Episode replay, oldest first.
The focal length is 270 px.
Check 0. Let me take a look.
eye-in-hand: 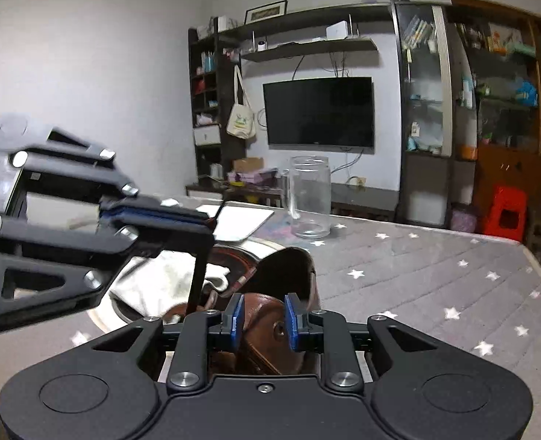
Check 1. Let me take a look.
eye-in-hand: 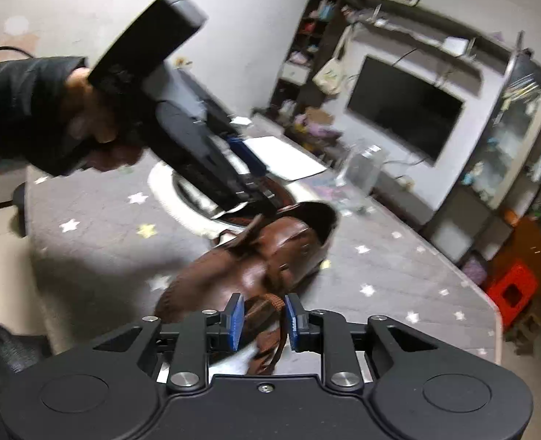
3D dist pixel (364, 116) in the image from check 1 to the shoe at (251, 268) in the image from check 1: 251cm
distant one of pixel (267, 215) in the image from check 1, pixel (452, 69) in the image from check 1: Pixel (452, 69) in the image from check 1
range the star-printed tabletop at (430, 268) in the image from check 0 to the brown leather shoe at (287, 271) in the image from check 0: 25cm
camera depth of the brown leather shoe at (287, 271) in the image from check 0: 26cm
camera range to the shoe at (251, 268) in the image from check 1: 24cm
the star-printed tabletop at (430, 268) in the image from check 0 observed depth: 37cm
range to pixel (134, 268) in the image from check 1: 26cm
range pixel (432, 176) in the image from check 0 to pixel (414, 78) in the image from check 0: 78cm
